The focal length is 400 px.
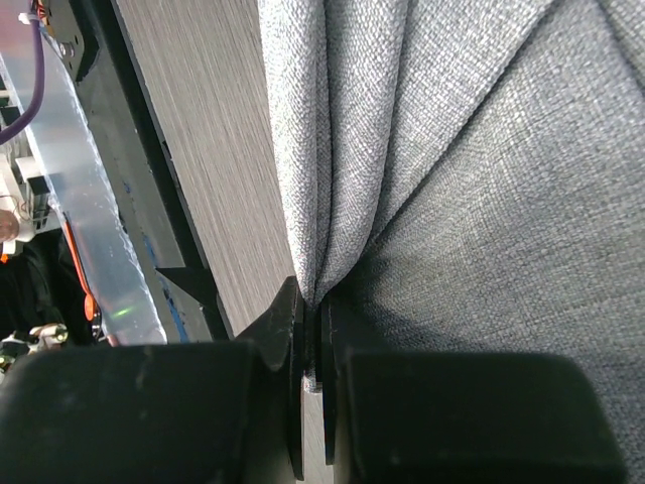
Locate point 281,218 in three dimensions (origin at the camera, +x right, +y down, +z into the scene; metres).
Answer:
(-0.018, -0.010, 0.167)

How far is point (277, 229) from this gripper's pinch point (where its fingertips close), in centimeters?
3.6

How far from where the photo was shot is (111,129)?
0.993ft

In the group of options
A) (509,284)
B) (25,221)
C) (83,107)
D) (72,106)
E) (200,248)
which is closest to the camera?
(509,284)

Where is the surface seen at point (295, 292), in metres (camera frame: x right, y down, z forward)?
(-0.009, 0.016, 0.124)

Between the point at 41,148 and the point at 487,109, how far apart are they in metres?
0.680

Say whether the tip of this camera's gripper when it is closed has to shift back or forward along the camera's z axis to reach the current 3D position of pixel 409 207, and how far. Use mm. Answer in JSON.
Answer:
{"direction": "back", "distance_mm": 34}

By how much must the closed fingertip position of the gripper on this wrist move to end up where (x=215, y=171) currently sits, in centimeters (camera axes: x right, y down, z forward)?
(-5.2, -5.3, 4.9)

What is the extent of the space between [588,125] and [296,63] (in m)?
0.066

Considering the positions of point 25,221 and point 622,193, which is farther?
point 25,221

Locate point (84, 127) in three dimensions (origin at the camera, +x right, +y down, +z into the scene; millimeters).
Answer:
(-220, -105, 359)

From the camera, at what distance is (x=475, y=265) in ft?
0.343

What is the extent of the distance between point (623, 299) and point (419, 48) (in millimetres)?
69

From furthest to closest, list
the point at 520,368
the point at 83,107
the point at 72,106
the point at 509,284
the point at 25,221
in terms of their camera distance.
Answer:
the point at 25,221, the point at 72,106, the point at 83,107, the point at 509,284, the point at 520,368

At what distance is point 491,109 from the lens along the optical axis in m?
0.089

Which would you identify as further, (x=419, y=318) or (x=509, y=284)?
(x=419, y=318)

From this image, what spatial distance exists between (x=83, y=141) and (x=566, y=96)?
1.378 feet

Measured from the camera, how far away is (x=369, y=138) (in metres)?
0.103

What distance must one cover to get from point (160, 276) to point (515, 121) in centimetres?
30.4

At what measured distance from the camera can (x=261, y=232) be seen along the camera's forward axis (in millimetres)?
183

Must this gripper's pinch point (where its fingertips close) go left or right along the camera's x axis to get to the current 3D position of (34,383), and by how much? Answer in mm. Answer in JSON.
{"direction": "left", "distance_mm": 21}

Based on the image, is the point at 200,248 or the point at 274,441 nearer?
the point at 274,441

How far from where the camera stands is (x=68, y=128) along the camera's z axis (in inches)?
16.22

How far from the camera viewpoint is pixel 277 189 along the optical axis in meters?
0.162

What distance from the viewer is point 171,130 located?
222mm

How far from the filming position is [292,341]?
9.1 centimetres

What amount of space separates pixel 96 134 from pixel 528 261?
0.359 m
